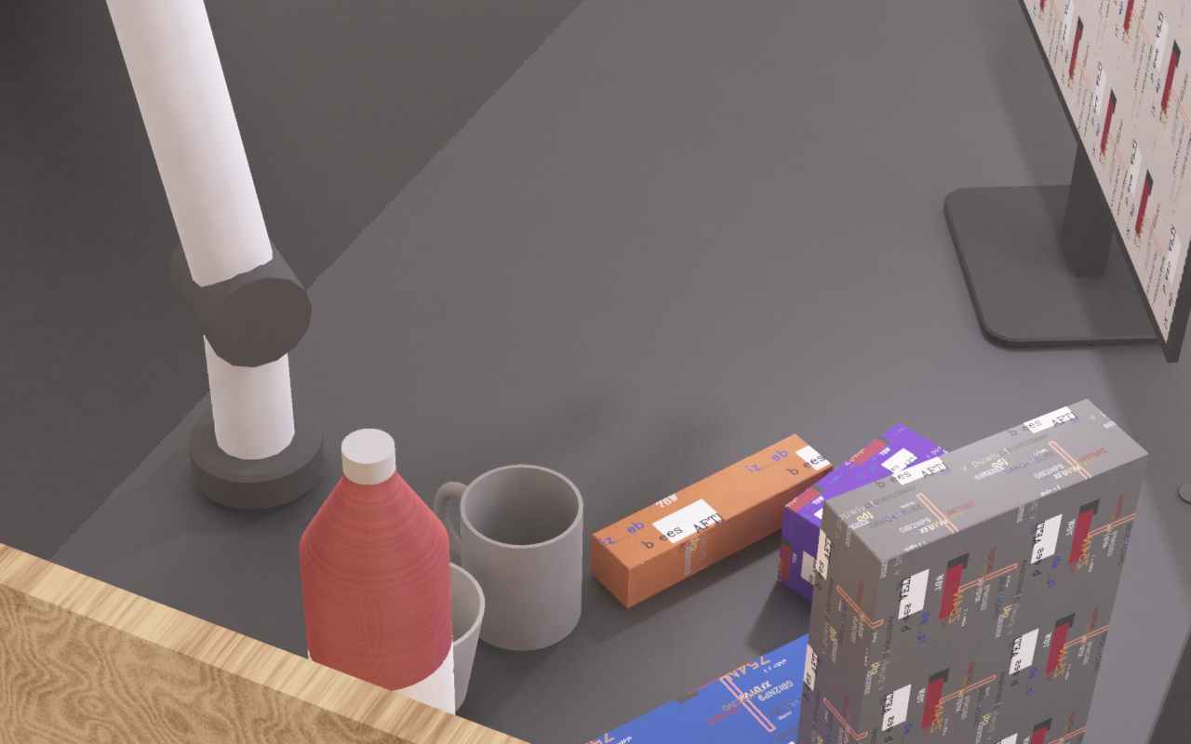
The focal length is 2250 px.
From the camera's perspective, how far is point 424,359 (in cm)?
182.2

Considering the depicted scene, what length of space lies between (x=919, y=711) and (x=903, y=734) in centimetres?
1.8

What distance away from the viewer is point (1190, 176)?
156.9cm

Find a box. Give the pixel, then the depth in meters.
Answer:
(703, 521), 1.622 meters

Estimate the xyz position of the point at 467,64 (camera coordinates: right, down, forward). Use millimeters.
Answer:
(-205, -494, 3611)

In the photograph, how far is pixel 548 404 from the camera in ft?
5.84

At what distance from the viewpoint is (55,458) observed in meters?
2.87

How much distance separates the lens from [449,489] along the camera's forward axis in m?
1.58

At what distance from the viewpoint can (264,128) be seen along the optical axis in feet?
11.35

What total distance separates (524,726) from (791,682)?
183 millimetres

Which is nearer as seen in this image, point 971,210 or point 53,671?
point 53,671

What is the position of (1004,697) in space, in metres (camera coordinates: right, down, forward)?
(0.252, 0.200, 1.386)

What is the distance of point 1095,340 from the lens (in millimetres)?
1844

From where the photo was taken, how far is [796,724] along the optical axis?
1.49 metres

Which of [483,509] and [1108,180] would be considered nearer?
[483,509]

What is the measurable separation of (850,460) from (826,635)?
12.59 inches

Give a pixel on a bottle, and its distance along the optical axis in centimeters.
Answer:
(380, 579), 128.4 centimeters

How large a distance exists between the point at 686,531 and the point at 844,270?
399 millimetres

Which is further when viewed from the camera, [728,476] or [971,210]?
[971,210]
